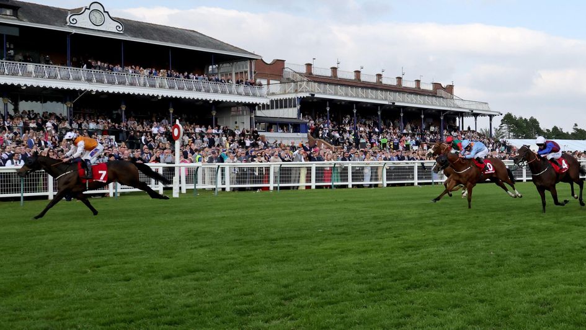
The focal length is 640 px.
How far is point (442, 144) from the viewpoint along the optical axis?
16.7 metres

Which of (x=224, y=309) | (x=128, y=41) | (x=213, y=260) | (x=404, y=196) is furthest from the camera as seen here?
(x=128, y=41)

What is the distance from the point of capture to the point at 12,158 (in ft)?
58.9

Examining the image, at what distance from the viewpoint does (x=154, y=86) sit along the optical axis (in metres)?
33.3

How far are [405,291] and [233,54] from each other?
110ft

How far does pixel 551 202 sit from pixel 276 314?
11.5m

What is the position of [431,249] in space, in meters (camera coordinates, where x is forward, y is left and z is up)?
(8.24, -1.78, -1.09)

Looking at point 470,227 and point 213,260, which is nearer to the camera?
point 213,260

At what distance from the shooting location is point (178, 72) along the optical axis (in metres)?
39.0

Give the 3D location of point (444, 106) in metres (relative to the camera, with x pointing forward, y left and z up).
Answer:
(54.06, -12.80, 4.96)

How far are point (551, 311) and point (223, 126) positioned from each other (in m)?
33.5

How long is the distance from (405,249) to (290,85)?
36.1 meters

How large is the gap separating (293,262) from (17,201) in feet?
39.0

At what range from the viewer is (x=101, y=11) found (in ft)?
108

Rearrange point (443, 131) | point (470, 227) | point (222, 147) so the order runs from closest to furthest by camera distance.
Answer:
1. point (470, 227)
2. point (222, 147)
3. point (443, 131)

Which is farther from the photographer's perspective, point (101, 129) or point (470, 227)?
point (101, 129)

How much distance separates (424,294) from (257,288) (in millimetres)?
1599

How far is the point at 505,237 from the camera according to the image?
9227mm

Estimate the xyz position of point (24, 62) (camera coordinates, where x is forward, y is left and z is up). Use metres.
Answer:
(29.94, 12.58, 4.81)

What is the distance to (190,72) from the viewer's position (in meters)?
39.7

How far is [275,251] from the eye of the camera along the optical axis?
830 cm

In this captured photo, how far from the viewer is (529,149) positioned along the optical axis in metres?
13.1

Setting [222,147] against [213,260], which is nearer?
[213,260]
